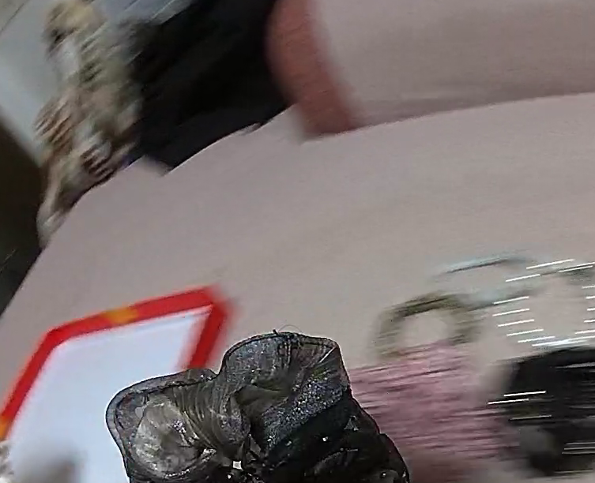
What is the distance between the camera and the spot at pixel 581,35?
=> 41.6 centimetres
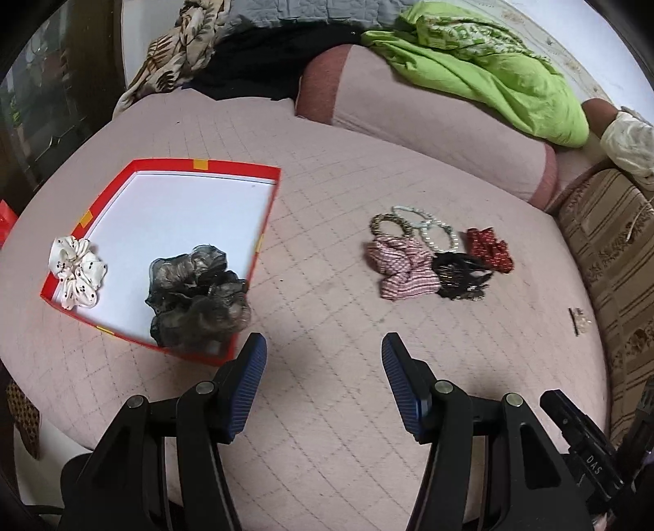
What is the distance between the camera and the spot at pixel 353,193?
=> 37.1 centimetres
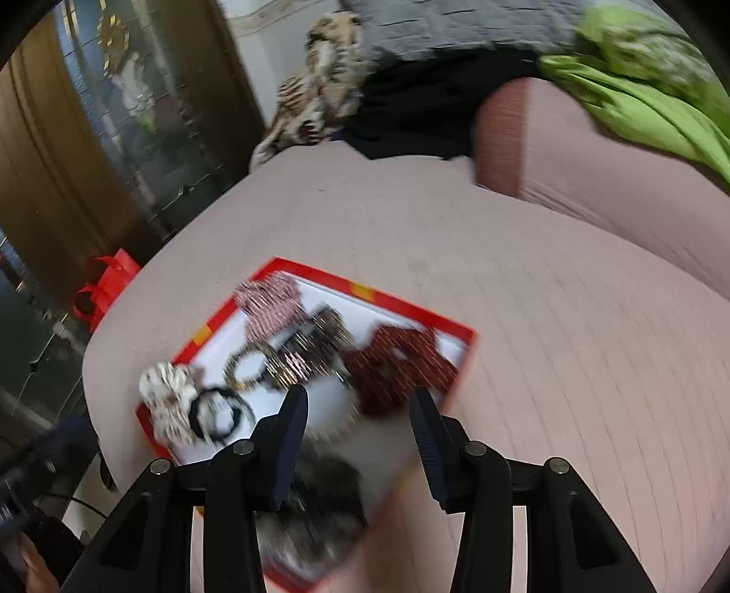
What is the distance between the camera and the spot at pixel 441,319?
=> 25.5 centimetres
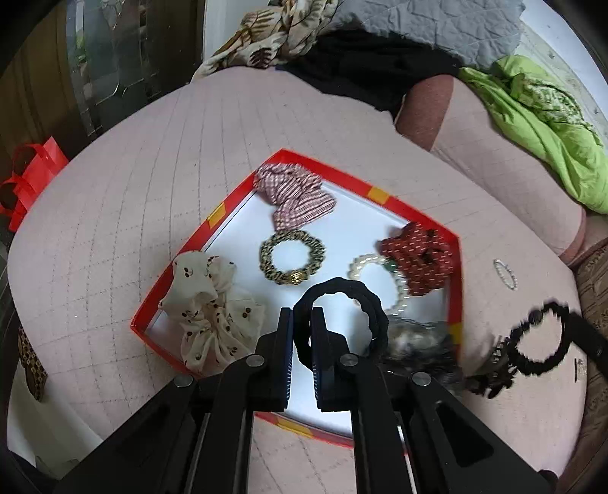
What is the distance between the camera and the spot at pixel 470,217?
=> 34.7 centimetres
